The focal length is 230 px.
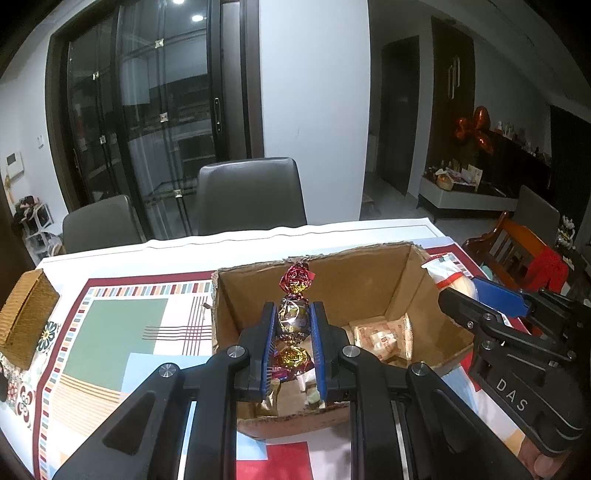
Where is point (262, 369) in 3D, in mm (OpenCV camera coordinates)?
(-10, 40, 69)

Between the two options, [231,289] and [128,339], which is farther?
[128,339]

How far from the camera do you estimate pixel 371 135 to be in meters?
2.962

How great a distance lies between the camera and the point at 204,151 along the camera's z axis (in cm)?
118.1

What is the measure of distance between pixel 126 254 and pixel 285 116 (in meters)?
0.968

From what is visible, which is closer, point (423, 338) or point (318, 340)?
point (318, 340)

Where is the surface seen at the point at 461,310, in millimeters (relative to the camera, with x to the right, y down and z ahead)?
(102, 36, 106)

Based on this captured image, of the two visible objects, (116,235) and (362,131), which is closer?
(116,235)

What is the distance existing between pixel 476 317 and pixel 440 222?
7.847 ft

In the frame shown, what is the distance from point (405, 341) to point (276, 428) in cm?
19.9

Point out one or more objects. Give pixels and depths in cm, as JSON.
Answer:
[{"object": "foil-wrapped candy", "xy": [294, 319], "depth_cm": 10.7}, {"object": "cardboard box", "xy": [403, 292], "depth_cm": 27.7}, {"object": "desk", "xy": [111, 332], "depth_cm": 29.8}]

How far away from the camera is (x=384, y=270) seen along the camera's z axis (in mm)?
261

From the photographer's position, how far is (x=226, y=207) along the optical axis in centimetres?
76.7

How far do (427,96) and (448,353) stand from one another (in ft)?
8.395

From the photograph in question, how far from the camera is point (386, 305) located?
0.312 metres

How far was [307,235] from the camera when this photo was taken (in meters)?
0.538

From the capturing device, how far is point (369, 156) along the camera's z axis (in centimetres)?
311.8

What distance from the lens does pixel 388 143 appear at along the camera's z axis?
107.94 inches
